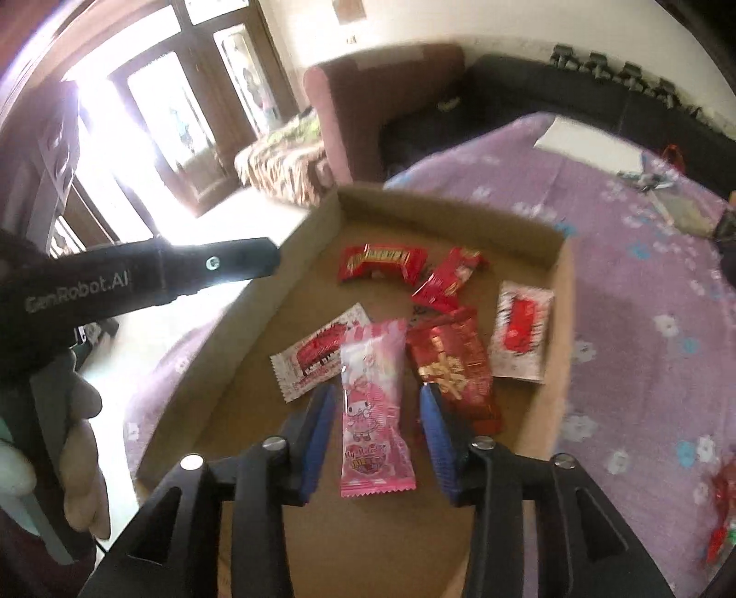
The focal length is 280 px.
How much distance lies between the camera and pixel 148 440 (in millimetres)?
129

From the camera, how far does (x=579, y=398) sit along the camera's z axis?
13.7cm

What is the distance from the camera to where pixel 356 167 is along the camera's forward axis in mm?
1184

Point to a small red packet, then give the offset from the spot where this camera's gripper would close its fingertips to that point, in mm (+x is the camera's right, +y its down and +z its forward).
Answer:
(449,278), offset (49, -60, 56)

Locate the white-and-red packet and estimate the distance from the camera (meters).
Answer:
(322, 354), 0.173 meters

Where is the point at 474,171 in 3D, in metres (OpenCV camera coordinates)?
(0.118, -0.169, 0.292)

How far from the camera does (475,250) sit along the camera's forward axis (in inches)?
8.25

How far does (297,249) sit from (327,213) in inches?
1.77

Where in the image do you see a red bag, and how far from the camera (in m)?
[453,368], 0.145 m

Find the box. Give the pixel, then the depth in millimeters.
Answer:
(561, 295), 157 millimeters

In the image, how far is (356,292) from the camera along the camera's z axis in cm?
21.0

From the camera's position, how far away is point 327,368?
16.8 centimetres

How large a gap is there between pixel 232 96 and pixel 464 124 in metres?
2.474

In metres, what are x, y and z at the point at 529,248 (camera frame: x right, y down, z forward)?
(0.117, -0.050, 0.187)

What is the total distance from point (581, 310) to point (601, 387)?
6.1 cm

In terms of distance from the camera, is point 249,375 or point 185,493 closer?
point 185,493

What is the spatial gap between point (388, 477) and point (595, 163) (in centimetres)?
47.2

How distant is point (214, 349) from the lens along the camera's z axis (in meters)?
0.171

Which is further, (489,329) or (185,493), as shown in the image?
(489,329)

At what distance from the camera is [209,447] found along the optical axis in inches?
6.26

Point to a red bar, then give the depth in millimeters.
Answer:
(380, 262), 203 millimeters

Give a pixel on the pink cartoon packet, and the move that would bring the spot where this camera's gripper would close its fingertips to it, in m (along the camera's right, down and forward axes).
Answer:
[373,414], offset (-0.002, 0.015, 0.008)

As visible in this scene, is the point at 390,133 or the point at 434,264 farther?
the point at 390,133
